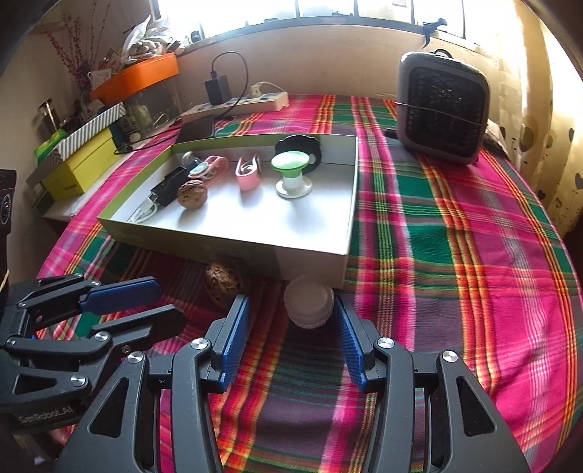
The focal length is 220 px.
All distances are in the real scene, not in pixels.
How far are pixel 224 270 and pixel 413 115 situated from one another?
253mm

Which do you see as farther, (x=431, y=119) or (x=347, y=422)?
(x=431, y=119)

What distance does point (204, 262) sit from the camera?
6.12 inches

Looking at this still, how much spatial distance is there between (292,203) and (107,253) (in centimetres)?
20.8

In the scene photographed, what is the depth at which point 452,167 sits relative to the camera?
0.688 ft

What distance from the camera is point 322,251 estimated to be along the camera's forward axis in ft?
0.362

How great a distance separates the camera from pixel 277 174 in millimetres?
222

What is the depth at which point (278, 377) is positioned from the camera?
105mm

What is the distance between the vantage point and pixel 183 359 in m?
0.066

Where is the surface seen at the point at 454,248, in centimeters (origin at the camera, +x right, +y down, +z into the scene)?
(12.8, 0.3, 14.1)

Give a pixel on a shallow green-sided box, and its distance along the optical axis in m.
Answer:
[237, 251], 0.132 m

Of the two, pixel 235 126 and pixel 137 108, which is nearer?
pixel 235 126

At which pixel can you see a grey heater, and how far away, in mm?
[442,109], 172 mm

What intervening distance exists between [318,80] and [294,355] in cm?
58.3

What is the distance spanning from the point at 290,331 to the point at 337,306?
3.3cm

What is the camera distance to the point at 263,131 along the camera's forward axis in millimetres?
313

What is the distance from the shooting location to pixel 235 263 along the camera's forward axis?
13.5cm

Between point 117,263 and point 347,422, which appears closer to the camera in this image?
point 347,422

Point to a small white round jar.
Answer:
(309, 306)

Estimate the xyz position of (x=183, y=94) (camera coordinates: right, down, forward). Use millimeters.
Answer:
(-328, -459, 518)
